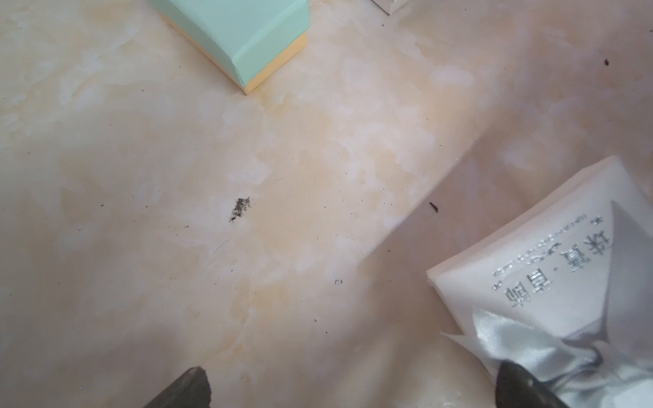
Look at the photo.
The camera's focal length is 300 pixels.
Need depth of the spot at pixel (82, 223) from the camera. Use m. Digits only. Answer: 0.152
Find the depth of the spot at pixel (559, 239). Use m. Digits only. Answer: 0.090
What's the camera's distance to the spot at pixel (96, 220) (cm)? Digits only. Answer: 15.2
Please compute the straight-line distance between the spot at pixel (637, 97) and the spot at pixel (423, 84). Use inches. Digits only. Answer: 5.3
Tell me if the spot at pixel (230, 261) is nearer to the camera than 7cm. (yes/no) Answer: No
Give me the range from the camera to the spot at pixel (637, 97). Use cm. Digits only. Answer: 17.2
